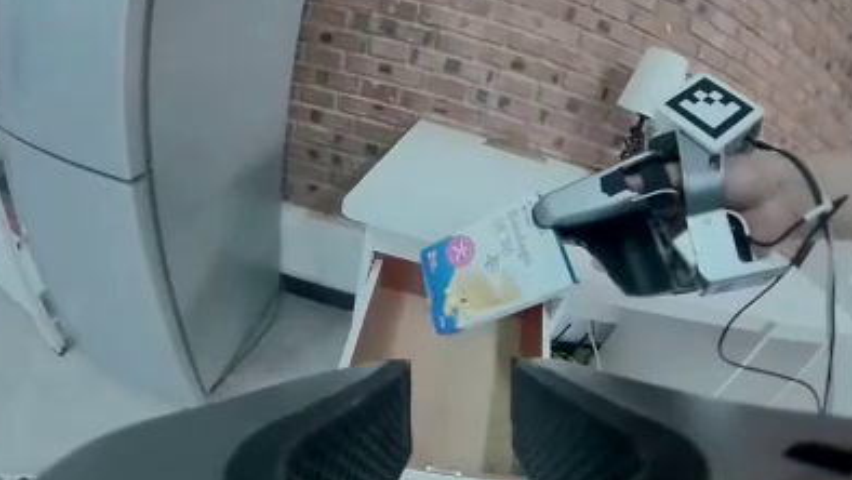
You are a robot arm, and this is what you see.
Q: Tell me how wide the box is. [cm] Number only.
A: 8.3
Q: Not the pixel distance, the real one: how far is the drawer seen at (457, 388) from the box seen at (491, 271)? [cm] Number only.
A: 33.9
